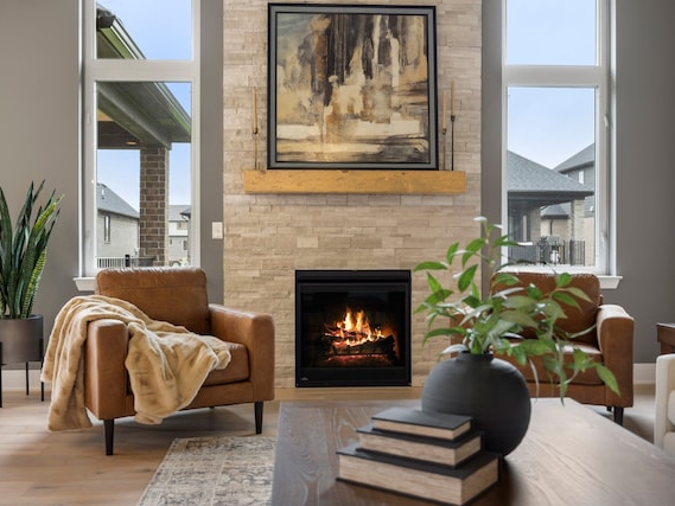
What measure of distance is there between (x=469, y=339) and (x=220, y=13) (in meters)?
3.47

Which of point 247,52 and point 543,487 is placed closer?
point 543,487

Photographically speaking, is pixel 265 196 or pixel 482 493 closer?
pixel 482 493

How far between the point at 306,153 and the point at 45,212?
1.69 meters

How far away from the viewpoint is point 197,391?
2942mm

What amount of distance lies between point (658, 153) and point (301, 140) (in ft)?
8.24

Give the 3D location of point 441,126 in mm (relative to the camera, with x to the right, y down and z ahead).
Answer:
(714, -869, 4374)

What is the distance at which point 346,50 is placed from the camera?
433cm

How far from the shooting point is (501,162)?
4.51 metres

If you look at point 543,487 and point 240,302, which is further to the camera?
point 240,302

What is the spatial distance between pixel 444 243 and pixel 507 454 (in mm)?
2887

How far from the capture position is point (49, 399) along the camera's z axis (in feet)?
12.9

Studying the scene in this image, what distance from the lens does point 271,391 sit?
3.16m

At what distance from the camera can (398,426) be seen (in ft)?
4.67

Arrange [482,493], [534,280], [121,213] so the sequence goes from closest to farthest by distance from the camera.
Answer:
[482,493], [534,280], [121,213]

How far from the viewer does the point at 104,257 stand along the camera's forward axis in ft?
14.6

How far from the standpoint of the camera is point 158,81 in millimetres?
4420

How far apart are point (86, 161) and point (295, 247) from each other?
1571 mm

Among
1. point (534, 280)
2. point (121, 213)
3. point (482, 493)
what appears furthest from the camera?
point (121, 213)

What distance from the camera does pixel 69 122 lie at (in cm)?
428

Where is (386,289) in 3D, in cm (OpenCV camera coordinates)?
(33, 25, 433)

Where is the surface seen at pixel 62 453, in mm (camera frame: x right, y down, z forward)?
(-1253, 912, 2885)

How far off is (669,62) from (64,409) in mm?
4443
